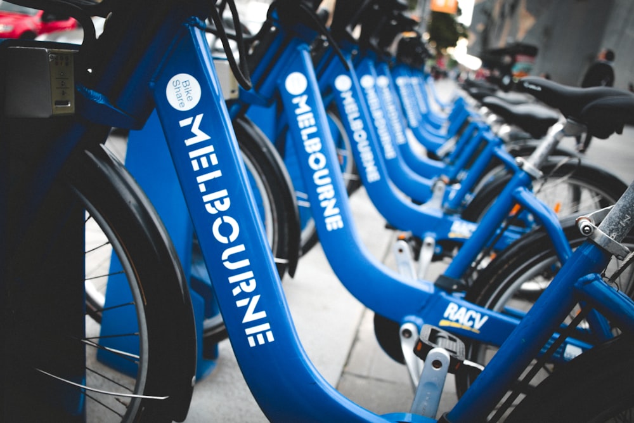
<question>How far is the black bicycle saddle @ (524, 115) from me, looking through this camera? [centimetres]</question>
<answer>190.6</answer>
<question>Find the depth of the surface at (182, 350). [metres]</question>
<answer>1.129</answer>
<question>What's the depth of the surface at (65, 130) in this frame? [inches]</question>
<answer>42.4</answer>
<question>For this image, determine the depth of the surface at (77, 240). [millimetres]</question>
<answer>1178</answer>
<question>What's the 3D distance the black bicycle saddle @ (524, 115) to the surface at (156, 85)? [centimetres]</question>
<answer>122.1</answer>
